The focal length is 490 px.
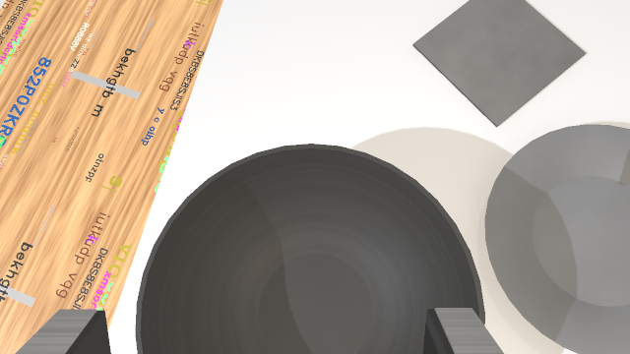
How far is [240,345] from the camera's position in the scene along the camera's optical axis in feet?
1.069

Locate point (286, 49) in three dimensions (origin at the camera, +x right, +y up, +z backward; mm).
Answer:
(-23, 104, -397)

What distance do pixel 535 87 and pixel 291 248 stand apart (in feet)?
0.719

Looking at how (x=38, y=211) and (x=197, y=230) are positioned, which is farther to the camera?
(x=38, y=211)

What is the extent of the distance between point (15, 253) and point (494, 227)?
0.349 meters

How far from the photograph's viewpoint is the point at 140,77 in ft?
1.317

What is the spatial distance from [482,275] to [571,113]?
140 millimetres

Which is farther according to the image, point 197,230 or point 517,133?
point 517,133

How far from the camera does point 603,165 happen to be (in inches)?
13.48

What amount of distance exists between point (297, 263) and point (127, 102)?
0.192m

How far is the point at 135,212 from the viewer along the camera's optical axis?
369mm

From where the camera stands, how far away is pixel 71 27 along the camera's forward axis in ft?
1.381

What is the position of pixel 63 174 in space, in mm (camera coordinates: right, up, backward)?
(-197, 2, -382)

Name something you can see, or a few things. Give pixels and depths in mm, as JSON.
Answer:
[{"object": "plate", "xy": [567, 236], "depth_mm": 334}, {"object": "bowl", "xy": [303, 260], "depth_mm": 343}, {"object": "tile", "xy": [498, 54], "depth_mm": 378}]

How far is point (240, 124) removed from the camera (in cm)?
38.1

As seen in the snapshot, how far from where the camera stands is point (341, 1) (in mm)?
406

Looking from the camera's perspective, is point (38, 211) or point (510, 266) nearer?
point (510, 266)

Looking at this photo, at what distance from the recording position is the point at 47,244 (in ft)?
1.204
